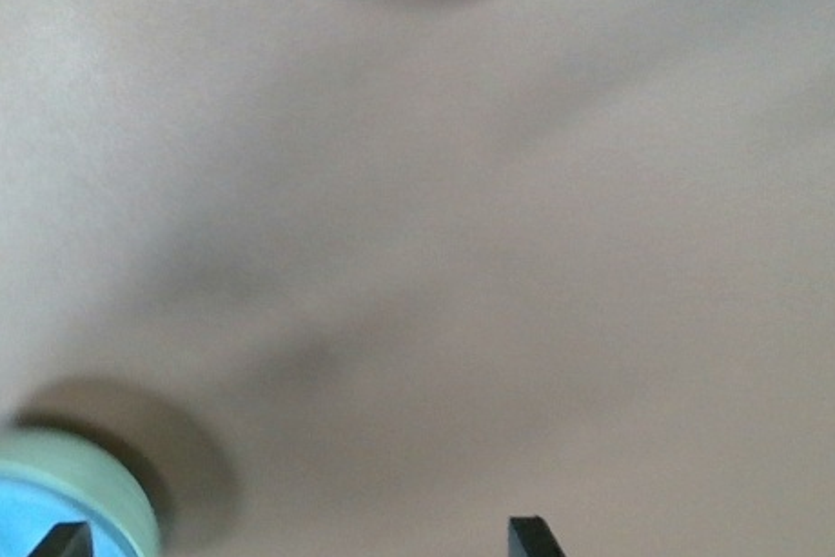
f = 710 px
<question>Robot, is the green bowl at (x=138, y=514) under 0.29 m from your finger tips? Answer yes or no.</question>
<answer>yes</answer>
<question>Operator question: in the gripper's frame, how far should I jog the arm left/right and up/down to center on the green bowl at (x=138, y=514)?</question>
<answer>0.089 m to the left, 0.076 m down</answer>
